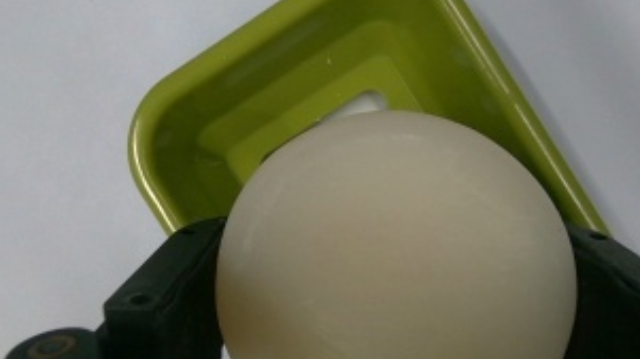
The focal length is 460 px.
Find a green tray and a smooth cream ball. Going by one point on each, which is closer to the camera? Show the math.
Green tray: pixel (373, 37), depth ~ 13.1 cm
Smooth cream ball: pixel (394, 287), depth ~ 7.3 cm
Compare the depths: 7.3 < 13.1
Answer: smooth cream ball
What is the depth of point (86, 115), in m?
0.152
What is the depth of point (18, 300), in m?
0.156
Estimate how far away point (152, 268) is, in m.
0.074
